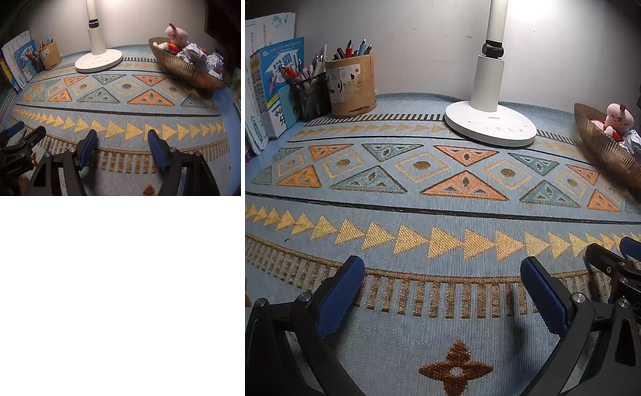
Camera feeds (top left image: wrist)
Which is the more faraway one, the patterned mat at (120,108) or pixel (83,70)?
pixel (83,70)
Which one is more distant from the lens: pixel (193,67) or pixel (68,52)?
pixel (68,52)
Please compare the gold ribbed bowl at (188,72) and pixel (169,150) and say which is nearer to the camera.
pixel (169,150)
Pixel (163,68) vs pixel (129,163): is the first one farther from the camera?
Yes.
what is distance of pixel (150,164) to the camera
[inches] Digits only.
3.8
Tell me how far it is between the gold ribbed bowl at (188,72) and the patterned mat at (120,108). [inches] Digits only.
5.5
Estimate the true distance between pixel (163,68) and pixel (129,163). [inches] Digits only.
9.6
